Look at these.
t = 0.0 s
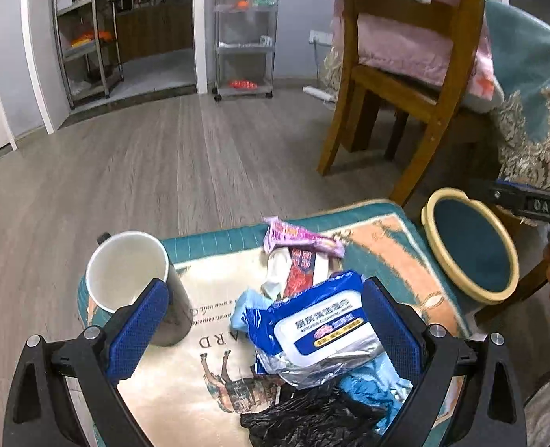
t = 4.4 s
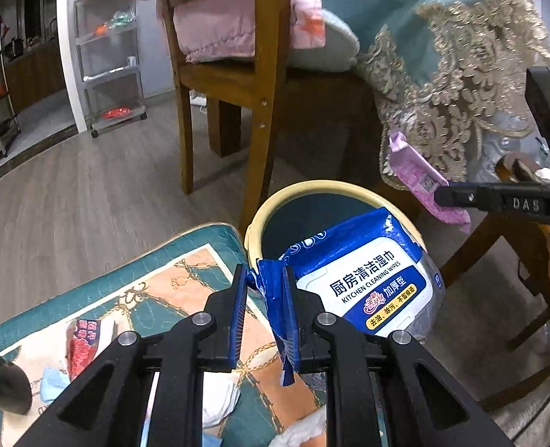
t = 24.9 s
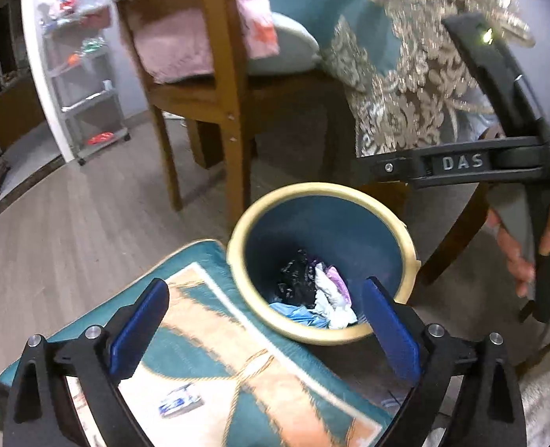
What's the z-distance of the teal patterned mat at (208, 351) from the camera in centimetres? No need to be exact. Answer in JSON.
{"estimate_cm": 25}
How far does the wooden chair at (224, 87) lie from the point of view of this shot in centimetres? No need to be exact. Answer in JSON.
{"estimate_cm": 31}
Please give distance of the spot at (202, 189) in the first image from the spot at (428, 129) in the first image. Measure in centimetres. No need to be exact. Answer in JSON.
{"estimate_cm": 66}
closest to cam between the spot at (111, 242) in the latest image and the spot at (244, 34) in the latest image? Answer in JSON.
{"estimate": "spot at (244, 34) in the latest image"}
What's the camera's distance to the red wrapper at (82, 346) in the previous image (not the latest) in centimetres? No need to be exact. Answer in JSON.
{"estimate_cm": 19}
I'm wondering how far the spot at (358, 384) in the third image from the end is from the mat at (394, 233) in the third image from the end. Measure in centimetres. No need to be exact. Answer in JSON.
{"estimate_cm": 24}
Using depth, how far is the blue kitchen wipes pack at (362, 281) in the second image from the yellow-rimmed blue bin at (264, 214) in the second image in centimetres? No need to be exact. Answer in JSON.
{"estimate_cm": 21}
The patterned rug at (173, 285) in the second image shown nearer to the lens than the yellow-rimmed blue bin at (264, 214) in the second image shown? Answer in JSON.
{"estimate": true}
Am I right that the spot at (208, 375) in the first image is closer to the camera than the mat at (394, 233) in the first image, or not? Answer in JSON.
{"estimate": true}
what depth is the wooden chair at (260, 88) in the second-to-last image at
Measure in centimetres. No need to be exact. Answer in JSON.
{"estimate_cm": 33}
